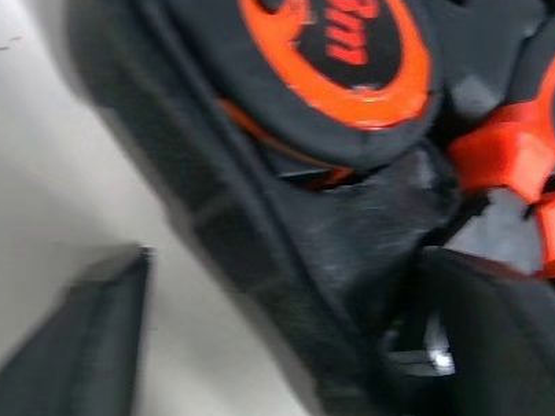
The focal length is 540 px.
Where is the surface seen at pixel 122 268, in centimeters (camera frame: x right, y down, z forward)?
(-2.6, 1.0, 9.0)

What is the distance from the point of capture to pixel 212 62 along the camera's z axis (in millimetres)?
92

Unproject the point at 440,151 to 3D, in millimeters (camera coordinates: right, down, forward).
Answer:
(40, -14, 136)

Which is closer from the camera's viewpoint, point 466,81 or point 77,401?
point 77,401

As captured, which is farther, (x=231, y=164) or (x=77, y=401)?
(x=231, y=164)

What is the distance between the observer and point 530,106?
139mm

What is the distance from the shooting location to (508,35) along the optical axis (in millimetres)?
146

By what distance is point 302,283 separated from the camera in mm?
97

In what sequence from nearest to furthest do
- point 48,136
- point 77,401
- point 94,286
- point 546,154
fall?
1. point 77,401
2. point 94,286
3. point 48,136
4. point 546,154

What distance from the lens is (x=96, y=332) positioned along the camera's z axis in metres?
0.07

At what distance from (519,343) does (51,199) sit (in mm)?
82

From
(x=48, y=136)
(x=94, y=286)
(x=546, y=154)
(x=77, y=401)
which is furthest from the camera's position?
(x=546, y=154)

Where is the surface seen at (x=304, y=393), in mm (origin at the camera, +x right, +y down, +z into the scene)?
(6, 42, 120)

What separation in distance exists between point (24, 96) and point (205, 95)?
38mm

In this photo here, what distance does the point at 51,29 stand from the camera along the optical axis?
0.11 meters

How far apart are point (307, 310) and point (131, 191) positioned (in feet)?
0.14

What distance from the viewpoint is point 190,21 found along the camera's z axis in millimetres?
91

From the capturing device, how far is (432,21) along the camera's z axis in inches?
5.22

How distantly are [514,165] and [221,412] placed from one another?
0.08m

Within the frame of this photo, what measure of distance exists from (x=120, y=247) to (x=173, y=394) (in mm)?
31

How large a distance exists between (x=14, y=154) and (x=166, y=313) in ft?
0.14

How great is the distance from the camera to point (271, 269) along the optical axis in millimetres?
99

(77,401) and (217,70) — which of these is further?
(217,70)
